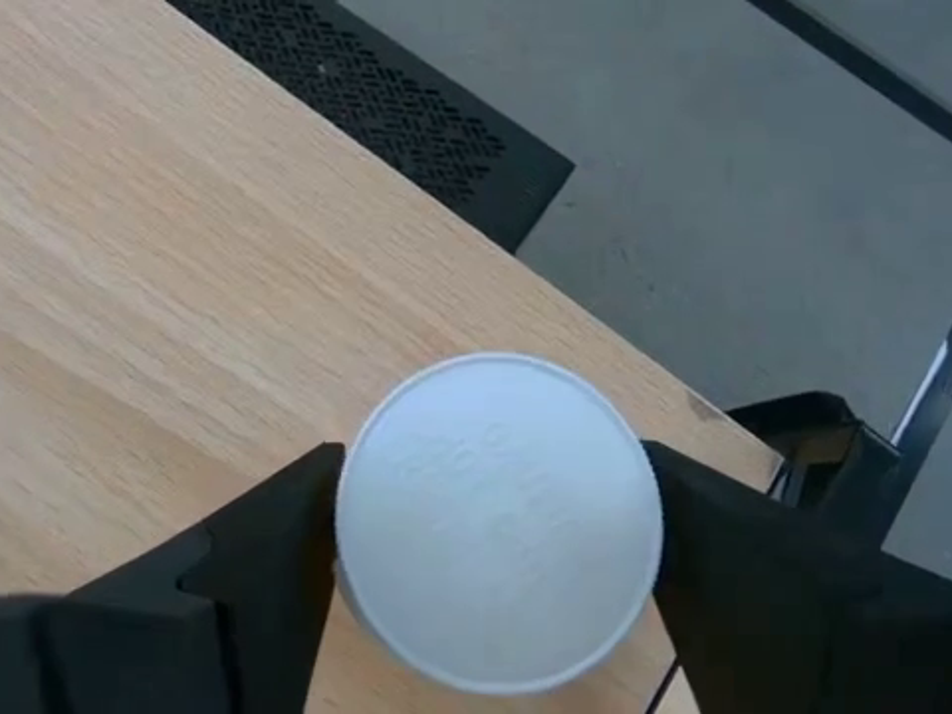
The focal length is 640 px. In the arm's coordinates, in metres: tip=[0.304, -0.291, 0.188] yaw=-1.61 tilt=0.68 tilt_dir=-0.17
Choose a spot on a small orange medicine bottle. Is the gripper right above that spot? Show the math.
Small orange medicine bottle: pixel (498, 520)
Going straight down, the gripper lands at: (490, 469)
Offset right in the image ≈ -0.005 m
Offset up in the image ≈ -0.010 m
Image right, in the arm's axes = (cos(yaw), sin(yaw)) = (cos(-1.61), sin(-1.61)) = (-0.039, -0.999)
Image up, in the arm's axes = (-sin(yaw), cos(yaw)) = (0.999, -0.039)
Move = offset right × image right + offset up × image up = -0.005 × (-0.039, -0.999) + (-0.010) × (0.999, -0.039) = (-0.010, 0.005) m
Goal = tip + move = (0.304, -0.291) + (-0.010, 0.005) = (0.294, -0.286) m
Length of the move = √((-0.010)² + 0.005²) = 0.011 m
Lined up (within 0.02 m)? 0.011 < 0.02, so yes
